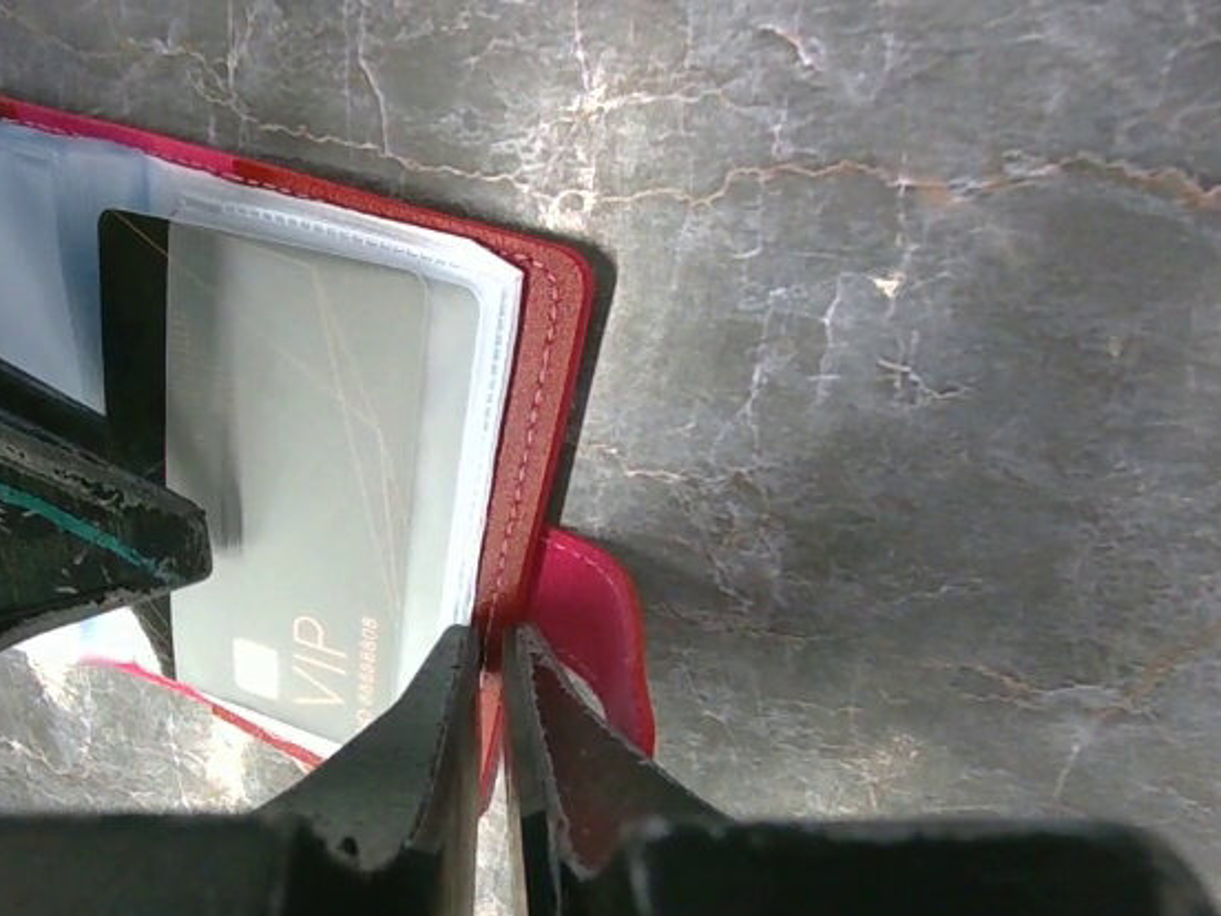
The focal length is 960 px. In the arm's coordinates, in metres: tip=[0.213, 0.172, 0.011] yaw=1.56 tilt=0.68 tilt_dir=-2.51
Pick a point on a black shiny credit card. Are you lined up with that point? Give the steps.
Black shiny credit card: at (319, 487)
Where the gripper would land, going straight down: (504, 632)
Error right in the picture ≈ -0.029 m
Error up in the picture ≈ 0.023 m
Picture right, in the arm's axes = (cos(yaw), sin(yaw)) = (cos(1.56), sin(1.56)) = (0.011, 1.000)
Picture up, in the arm's axes = (-sin(yaw), cos(yaw)) = (-1.000, 0.011)
Move = error right * picture right + error up * picture up = -0.029 * (0.011, 1.000) + 0.023 * (-1.000, 0.011) = (-0.023, -0.029) m
Target = tip + move = (0.213, 0.172) + (-0.023, -0.029) = (0.190, 0.143) m
Distance to move = sqrt((-0.023)^2 + (-0.029)^2) = 0.037 m
Lined up (within 0.02 m)? 0.037 >= 0.02, so no
